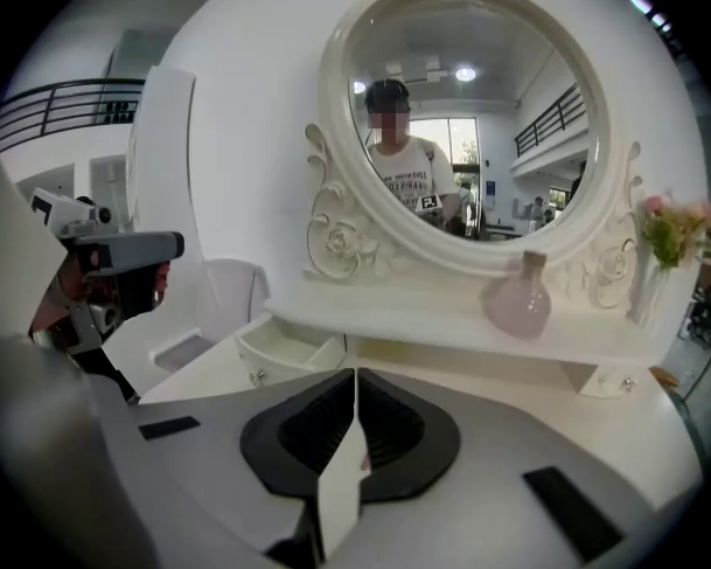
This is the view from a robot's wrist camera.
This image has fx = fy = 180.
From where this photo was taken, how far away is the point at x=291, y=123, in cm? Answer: Close to 32 cm.
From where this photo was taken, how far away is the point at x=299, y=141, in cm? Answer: Close to 33 cm.
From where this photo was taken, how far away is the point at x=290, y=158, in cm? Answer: Close to 36 cm.
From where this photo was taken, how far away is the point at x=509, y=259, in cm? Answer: Close to 22 cm.
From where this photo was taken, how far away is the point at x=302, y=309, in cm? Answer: Close to 28 cm.
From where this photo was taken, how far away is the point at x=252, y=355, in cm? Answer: Close to 21 cm.
